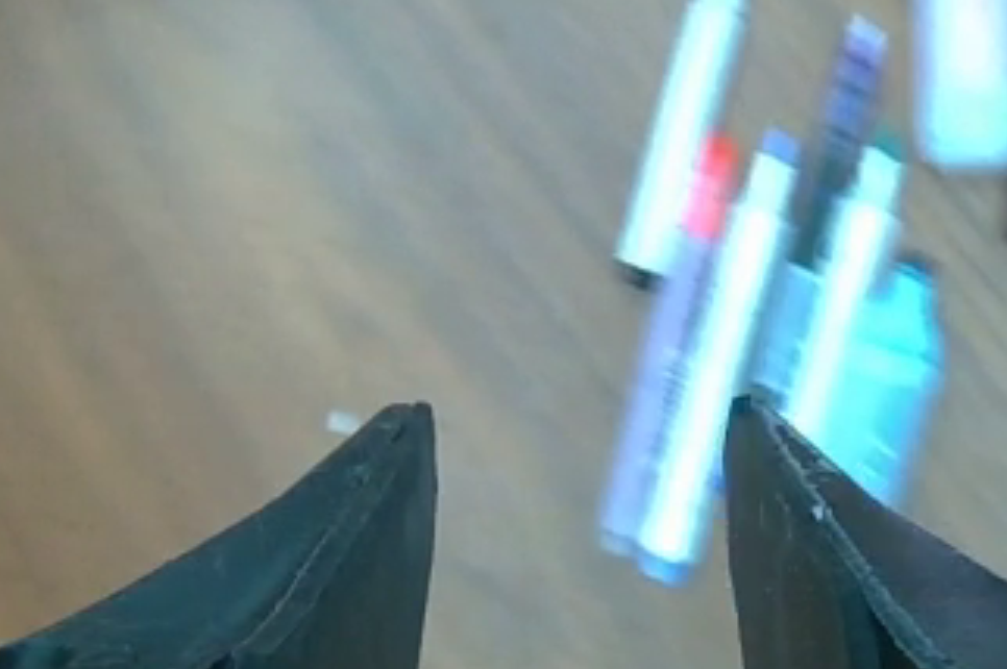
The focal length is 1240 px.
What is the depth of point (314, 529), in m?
0.101
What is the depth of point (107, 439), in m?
0.337
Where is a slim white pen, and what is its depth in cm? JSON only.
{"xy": [677, 514], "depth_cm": 29.2}
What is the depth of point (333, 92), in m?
0.329
